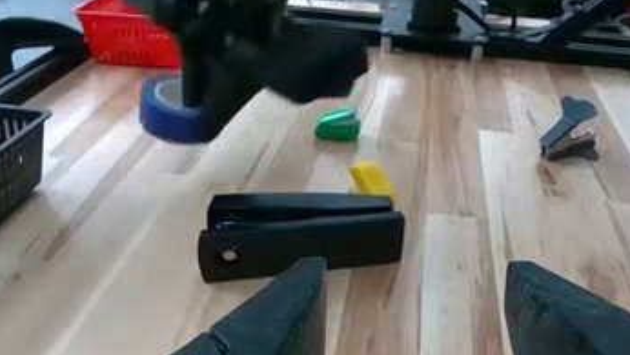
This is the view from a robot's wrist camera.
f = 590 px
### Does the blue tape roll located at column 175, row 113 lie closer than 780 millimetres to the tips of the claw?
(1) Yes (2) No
1

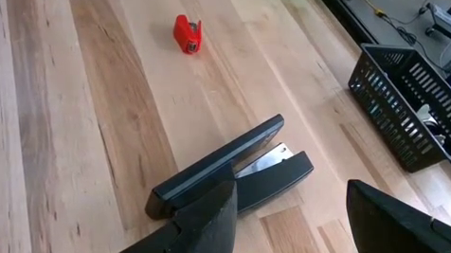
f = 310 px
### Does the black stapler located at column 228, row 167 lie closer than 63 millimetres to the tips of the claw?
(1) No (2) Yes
1

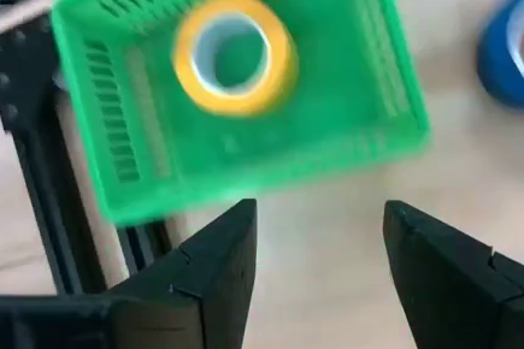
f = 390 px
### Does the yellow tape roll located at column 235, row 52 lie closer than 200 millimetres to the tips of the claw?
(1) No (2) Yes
2

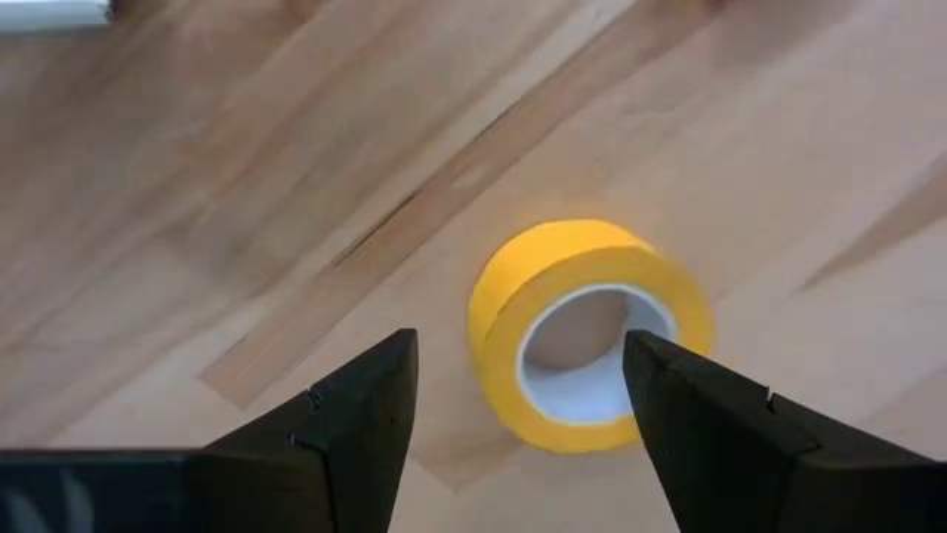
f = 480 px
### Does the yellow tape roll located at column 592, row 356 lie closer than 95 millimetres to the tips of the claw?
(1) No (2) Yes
2

